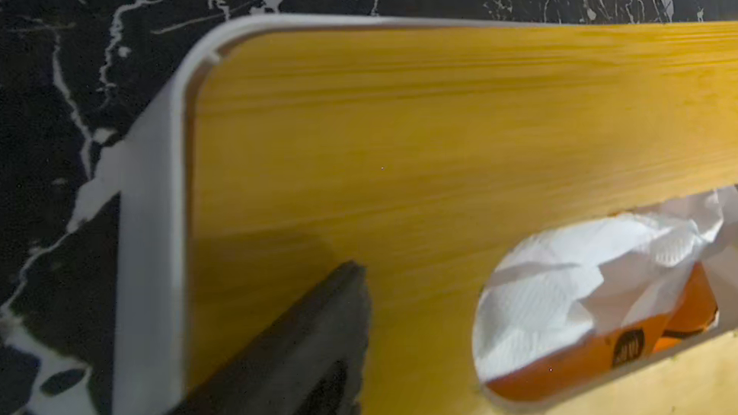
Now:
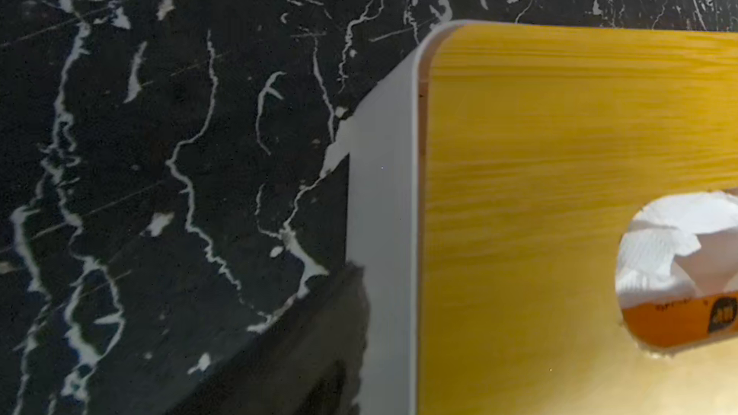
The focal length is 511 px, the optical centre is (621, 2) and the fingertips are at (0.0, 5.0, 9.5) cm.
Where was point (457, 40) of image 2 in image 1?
[244, 58]
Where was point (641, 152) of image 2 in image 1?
[513, 182]
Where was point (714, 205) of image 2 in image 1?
[621, 229]
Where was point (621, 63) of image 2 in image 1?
[489, 73]
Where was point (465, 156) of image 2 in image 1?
[255, 219]
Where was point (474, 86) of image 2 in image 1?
[271, 121]
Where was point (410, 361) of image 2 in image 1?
out of view
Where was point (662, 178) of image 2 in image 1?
[538, 210]
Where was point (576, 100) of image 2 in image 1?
[426, 127]
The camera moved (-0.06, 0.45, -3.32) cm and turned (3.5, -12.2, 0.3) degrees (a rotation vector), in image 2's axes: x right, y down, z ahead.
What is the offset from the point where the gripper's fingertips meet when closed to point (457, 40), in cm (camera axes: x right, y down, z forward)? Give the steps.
Match in image 1: (244, 58)
Lens distortion: small
Without the rotation = (244, 58) rotated by (-3.5, 12.2, -0.3) degrees = (389, 83)
Shift in x = 389 - 457 = -68 px
Pixels from centre = 389 - 621 = -232 px
Depth = (focal length · move right - pixels from centre · move ahead) / shift = (511 · (-0.06) - (-232) · (-3.32)) / (-68) = (-30.66 - 770.24) / (-68) = -800.9 / (-68) = 11.8 cm
Right of the camera = (x - centre x) · depth / focal length = (457 - 621) · 11.8 / 511 = -3.8 cm
Down from the camera = (y - centre y) · depth / focal length = (40 - 2) · 11.8 / 511 = 0.9 cm
Offset = (right, down, depth) - fingertips = (-3.8, 0.9, 11.8) - (0.0, 5.0, 9.5) = (-3.8, -4.1, 2.3) cm
Would the fingertips close on that exact spot? no
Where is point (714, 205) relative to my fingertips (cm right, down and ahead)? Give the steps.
Match in image 1: (621, 229)
Lens distortion: small
Without the rotation = (621, 229) rotated by (-3.5, 12.2, -0.3) degrees = (735, 273)
Shift in y = 273 - 205 = 68 px
Pixels from centre = 273 - 2 = 271 px
Depth = (focal length · move down - pixels from centre · move ahead) / shift = (511 · 0.45 - 271 · (-3.32)) / 68 = (229.95 - (-899.72)) / 68 = 1129.67 / 68 = 16.6 cm
Right of the camera ≈ 3.0 cm
Down from the camera ≈ 6.2 cm
Offset = (right, down, depth) - fingertips = (3.0, 6.2, 16.6) - (0.0, 5.0, 9.5) = (3.0, 1.2, 7.1) cm
Would the fingertips close on that exact spot? no
